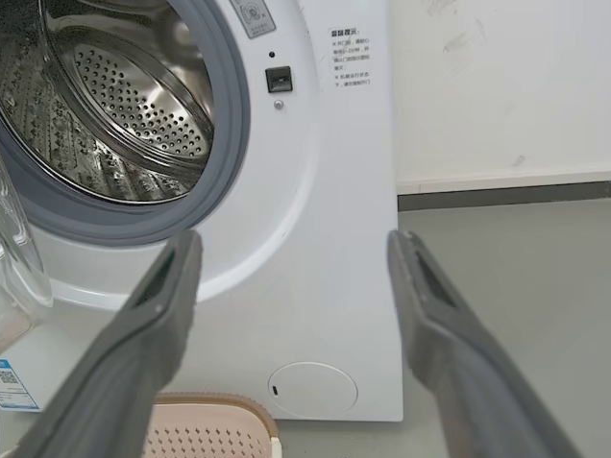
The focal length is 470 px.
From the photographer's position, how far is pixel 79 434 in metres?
0.065

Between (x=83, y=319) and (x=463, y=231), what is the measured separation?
77.5cm

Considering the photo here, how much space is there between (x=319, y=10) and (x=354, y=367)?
0.408 meters

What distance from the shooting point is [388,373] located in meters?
0.590

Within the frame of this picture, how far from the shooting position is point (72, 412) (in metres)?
0.067

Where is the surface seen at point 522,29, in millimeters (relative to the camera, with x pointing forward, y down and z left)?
(919, -385, -415)

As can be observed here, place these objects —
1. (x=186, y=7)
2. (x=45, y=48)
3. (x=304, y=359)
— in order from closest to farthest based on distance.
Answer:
(x=186, y=7) → (x=304, y=359) → (x=45, y=48)

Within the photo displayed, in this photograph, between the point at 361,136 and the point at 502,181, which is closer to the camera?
the point at 361,136

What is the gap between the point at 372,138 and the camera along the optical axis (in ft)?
1.401

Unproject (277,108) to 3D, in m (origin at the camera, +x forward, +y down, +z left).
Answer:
(0.439, -0.111, 0.027)

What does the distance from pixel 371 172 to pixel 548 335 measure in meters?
0.510

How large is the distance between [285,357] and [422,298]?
1.709ft

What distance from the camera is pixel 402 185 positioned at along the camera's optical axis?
1.112 meters

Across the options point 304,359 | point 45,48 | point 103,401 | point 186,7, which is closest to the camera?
point 103,401

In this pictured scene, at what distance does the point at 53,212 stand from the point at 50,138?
287 mm

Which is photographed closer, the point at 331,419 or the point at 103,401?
the point at 103,401

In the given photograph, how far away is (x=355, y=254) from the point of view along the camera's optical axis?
0.497 meters

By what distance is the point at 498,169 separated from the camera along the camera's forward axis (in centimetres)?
107.0

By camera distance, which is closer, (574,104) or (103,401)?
(103,401)

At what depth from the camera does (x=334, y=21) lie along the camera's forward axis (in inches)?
14.87

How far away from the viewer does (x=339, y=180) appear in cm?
45.3

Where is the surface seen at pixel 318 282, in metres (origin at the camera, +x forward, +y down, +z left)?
(0.522, 0.058, -0.013)

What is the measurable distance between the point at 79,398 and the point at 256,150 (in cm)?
41.0
